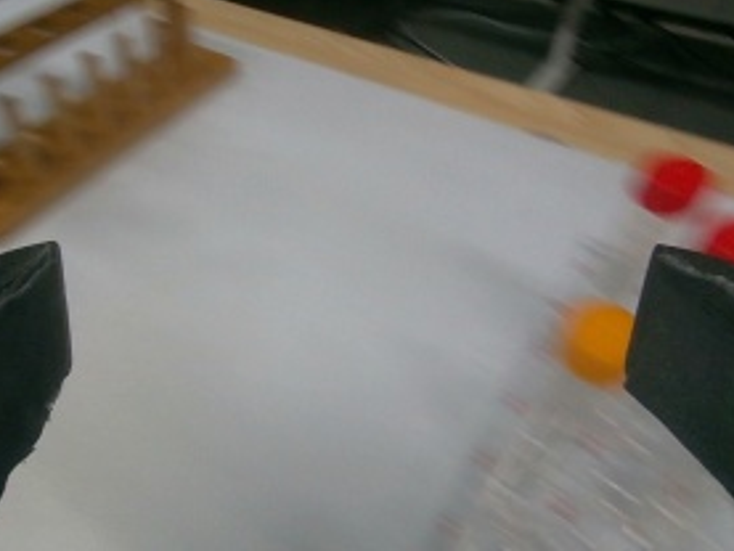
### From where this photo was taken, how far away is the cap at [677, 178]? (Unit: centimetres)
about 18.1 cm

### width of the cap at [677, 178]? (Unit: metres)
about 0.017 m

